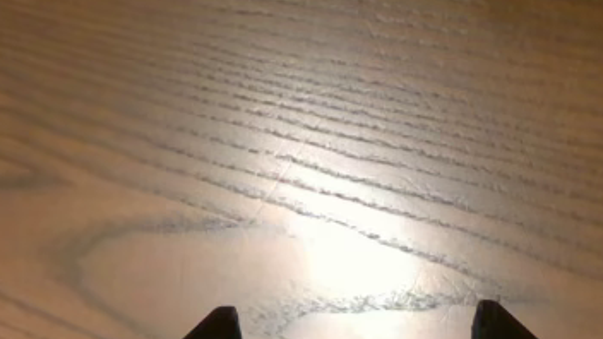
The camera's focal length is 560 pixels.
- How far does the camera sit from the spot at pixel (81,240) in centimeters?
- Estimated at 24.6 centimeters.
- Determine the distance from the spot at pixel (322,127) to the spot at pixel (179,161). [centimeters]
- Close to 5.9 centimeters.
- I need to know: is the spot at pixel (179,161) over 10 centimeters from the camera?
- Yep
